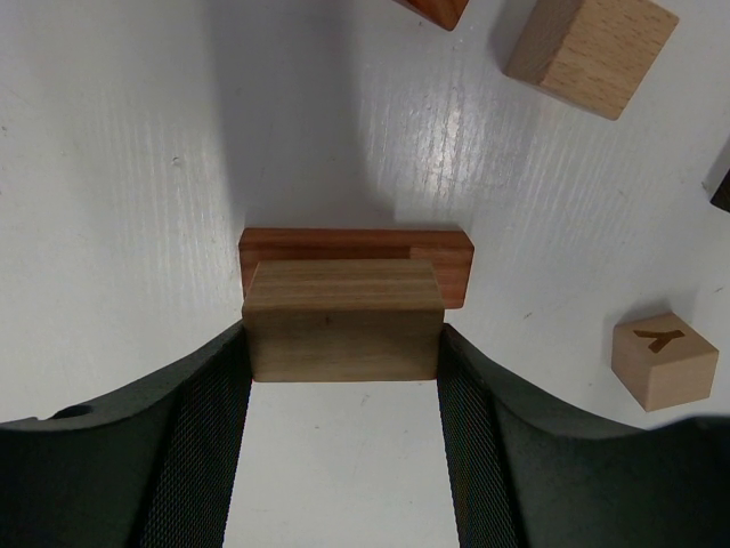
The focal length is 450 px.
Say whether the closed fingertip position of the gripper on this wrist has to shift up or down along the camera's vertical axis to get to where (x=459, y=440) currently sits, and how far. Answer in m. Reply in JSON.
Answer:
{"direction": "down", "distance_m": 0.022}

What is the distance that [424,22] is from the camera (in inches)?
5.65

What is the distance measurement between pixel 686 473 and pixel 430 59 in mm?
144

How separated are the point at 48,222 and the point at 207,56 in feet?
0.29

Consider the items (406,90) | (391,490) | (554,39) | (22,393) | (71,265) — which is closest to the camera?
(554,39)

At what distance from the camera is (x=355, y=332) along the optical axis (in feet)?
0.43

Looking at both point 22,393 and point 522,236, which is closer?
point 522,236

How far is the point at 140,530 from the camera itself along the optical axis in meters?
0.07

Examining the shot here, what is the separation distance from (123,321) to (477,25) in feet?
0.59

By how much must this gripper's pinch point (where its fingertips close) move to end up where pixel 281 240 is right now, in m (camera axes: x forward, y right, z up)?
(0.019, -0.025, 0.031)

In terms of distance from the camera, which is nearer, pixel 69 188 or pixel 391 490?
pixel 69 188

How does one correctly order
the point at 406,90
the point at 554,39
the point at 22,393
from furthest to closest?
the point at 22,393
the point at 406,90
the point at 554,39

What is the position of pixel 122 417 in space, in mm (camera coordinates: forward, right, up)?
(71, -39, -23)

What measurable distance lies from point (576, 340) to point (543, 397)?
15.1 centimetres

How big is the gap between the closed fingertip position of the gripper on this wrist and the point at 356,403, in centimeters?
9.3

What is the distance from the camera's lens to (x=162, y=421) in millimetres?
81

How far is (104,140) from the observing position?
0.506 feet

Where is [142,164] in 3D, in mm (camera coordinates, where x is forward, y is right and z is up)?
(159, -80, 40)

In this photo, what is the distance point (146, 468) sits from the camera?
0.246 ft

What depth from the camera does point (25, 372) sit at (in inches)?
7.98

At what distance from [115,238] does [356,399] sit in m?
0.13

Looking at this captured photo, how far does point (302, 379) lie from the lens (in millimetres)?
142

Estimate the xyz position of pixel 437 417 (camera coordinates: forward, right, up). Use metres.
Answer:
(0.239, 0.040, -0.075)

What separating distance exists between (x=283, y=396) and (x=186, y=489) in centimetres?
13.2

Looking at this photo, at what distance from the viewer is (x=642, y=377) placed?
200 millimetres

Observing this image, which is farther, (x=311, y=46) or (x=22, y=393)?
(x=22, y=393)

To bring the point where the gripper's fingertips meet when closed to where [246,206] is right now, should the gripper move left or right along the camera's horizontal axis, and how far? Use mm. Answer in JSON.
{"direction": "left", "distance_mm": 39}
